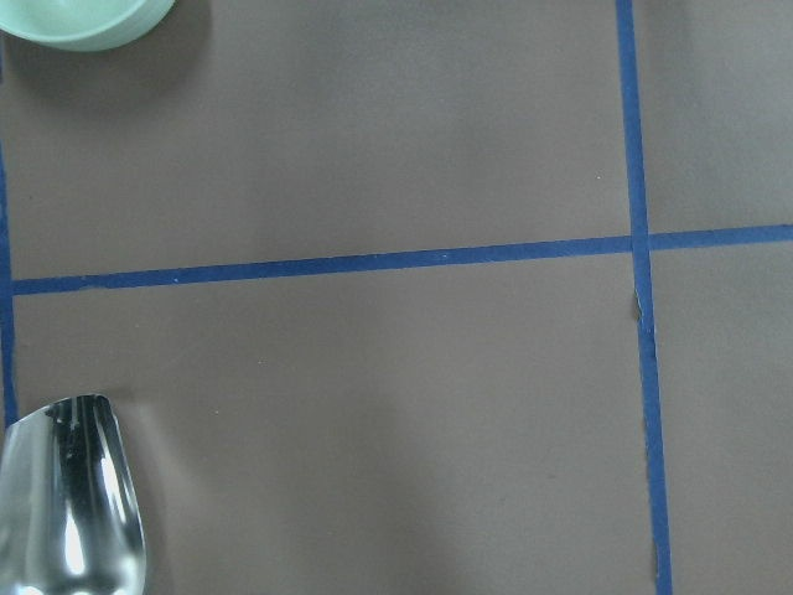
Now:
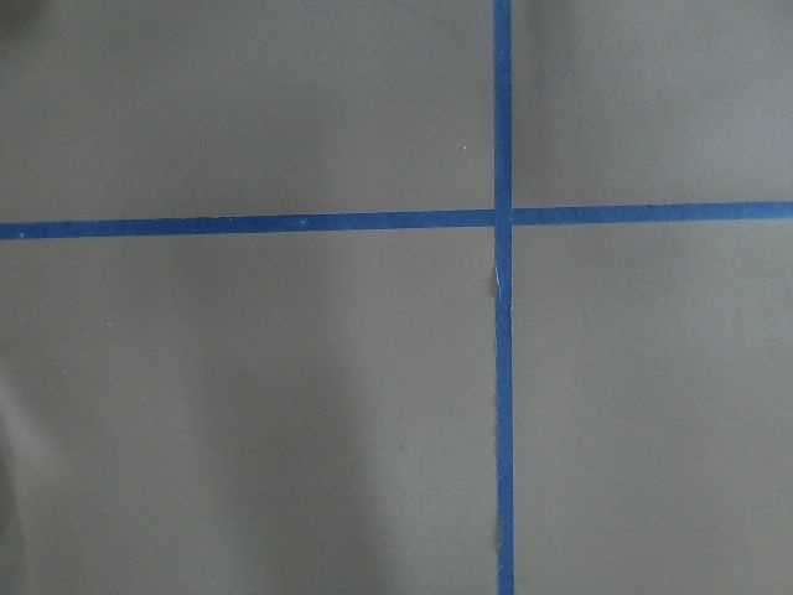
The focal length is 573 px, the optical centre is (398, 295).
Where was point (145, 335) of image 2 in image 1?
[294, 371]
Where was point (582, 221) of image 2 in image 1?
[719, 242]
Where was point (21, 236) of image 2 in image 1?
[176, 281]
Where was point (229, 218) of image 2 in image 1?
[374, 256]
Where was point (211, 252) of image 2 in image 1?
[357, 288]
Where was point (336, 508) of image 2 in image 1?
[486, 542]
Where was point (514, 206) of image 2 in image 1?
[651, 231]
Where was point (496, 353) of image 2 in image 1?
[641, 377]
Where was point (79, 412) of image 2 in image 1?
[230, 450]
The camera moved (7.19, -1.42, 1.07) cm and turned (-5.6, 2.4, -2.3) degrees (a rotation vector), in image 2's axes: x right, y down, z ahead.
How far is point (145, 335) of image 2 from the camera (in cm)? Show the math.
In image 1: (294, 371)
Lens distortion: small
With the camera's turn undone = (294, 371) rotated by (5.6, -2.4, 2.3) degrees = (268, 310)
Disparity in x = 268 - 145 = 123 px
Pixels from centre = 268 - 398 = -130 px
Depth = (focal length * move right - pixels from centre * move ahead) / disparity = (573 * 7.19 - (-130) * 1.07) / 123 = (4119.87 - (-139.1)) / 123 = 4258.97 / 123 = 34.6 cm
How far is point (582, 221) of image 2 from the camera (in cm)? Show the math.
In image 1: (719, 242)
Lens distortion: small
With the camera's turn undone = (719, 242) rotated by (5.6, -2.4, 2.3) degrees = (695, 199)
Disparity in x = 695 - 582 = 113 px
Pixels from centre = 695 - 398 = 297 px
Depth = (focal length * move right - pixels from centre * move ahead) / disparity = (573 * 7.19 - 297 * 1.07) / 113 = (4119.87 - 317.79) / 113 = 3802.08 / 113 = 33.6 cm
